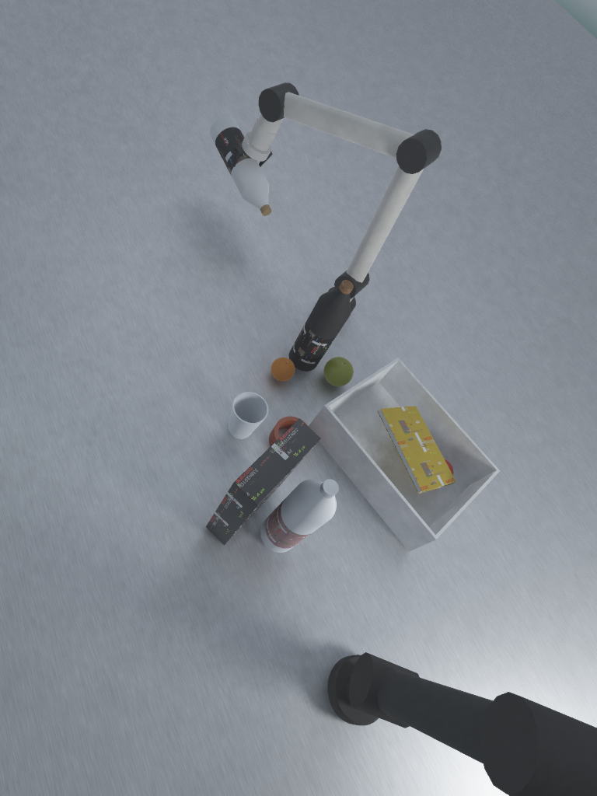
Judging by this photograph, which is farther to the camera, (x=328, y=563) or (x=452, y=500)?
(x=452, y=500)

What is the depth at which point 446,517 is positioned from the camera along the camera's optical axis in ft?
3.872

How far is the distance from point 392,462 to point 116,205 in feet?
3.607

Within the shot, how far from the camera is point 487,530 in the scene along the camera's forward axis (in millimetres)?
1292

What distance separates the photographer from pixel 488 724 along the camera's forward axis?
1.803 feet

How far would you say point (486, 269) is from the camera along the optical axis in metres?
1.911

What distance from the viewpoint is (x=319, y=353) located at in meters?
1.285

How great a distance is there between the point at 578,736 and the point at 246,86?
7.479 feet

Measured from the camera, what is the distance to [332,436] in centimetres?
120.3

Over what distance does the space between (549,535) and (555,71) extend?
3.664 meters

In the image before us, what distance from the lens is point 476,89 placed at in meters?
2.803

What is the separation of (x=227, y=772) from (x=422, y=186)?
2.095m

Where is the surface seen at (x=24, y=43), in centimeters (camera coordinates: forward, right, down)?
(165.7, -94.6, -122.2)

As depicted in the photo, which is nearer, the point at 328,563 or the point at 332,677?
the point at 332,677

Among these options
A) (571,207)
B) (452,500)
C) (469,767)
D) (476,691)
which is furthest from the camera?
(571,207)

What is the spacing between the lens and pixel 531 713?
0.502m

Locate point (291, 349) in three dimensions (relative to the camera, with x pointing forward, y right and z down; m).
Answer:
(1.355, -0.021, -0.137)
